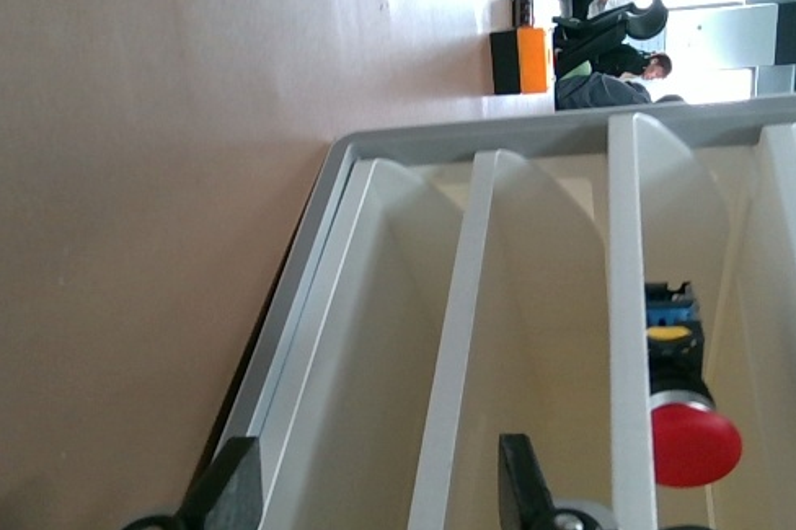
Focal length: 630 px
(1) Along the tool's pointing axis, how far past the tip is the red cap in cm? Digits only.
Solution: 4.7
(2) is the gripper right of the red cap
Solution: Nope
